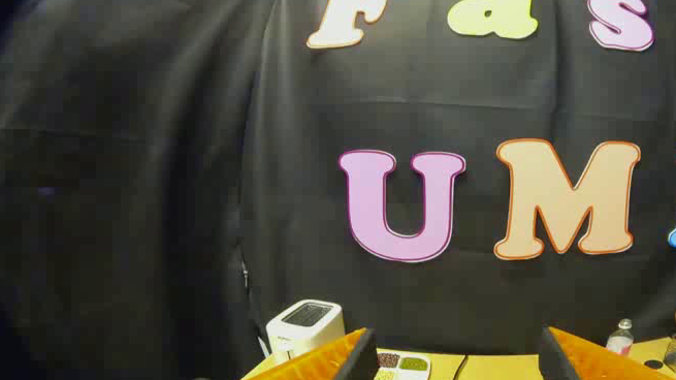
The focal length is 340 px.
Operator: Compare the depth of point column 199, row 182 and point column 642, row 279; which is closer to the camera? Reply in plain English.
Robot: Of point column 199, row 182 and point column 642, row 279, nearest the camera position is point column 642, row 279.
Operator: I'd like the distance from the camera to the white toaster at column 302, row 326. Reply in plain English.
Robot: Relative to the camera, the white toaster at column 302, row 326 sits at a depth of 66.5 cm.
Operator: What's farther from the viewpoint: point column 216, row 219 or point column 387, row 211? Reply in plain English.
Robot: Of point column 216, row 219 and point column 387, row 211, the camera is farther from point column 216, row 219.
